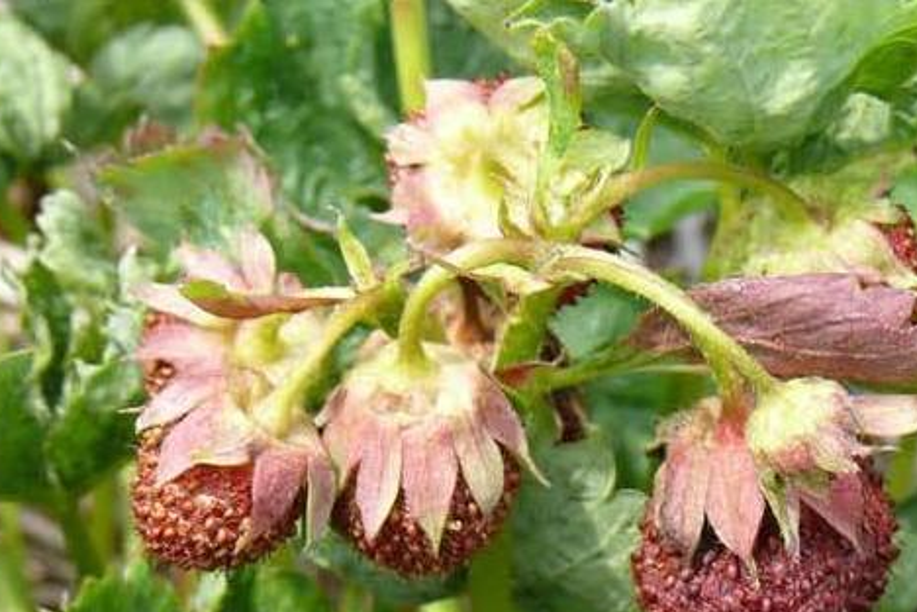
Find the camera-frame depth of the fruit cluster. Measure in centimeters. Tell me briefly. Roughly 26.0 centimeters.
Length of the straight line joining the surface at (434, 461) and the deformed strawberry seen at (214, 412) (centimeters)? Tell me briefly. It comes to 1.9 centimeters.
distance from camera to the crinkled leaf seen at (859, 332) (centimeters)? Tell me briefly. The depth is 25.6 centimeters.
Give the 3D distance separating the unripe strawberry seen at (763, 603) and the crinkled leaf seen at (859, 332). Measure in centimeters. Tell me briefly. I get 2.2 centimeters.
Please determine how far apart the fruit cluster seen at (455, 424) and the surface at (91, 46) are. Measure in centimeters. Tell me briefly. roughly 11.7 centimeters
